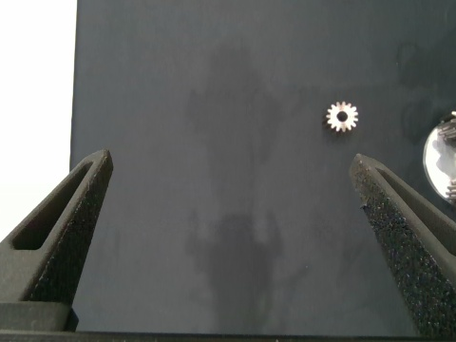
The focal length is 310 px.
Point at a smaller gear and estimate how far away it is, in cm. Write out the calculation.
Location: (342, 117)
Edge pixels: (326, 116), (356, 116)
Span in pixels = 356 - 326 = 30 px
Actual span ≈ 4.0 cm
Depth = focal length × actual span / span in pixels = 310 × 4.0 / 30 = 41.3 cm
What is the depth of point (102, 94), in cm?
47.7
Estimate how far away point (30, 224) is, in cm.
8.2
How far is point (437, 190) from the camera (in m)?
0.412
